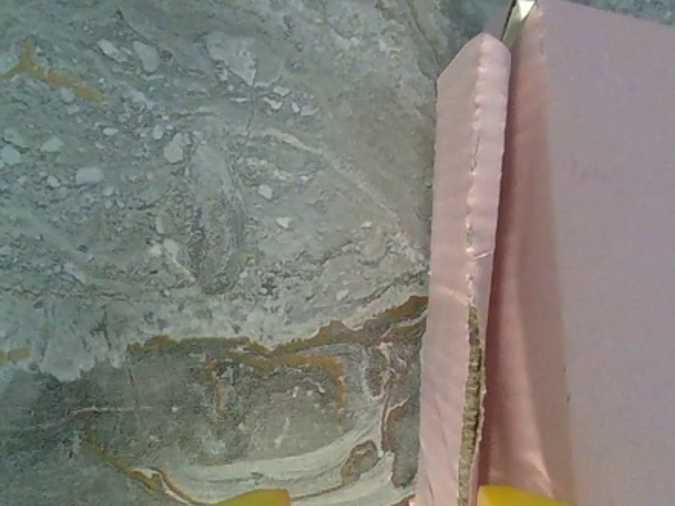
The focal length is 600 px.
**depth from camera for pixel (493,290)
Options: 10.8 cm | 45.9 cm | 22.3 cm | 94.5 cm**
10.8 cm

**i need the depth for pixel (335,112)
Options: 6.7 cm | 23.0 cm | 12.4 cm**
12.4 cm

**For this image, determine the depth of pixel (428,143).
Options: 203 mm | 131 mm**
131 mm

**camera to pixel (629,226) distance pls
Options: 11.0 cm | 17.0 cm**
11.0 cm

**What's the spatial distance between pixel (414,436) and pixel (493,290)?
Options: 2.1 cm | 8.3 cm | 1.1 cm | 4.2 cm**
4.2 cm

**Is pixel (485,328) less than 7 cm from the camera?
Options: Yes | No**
No

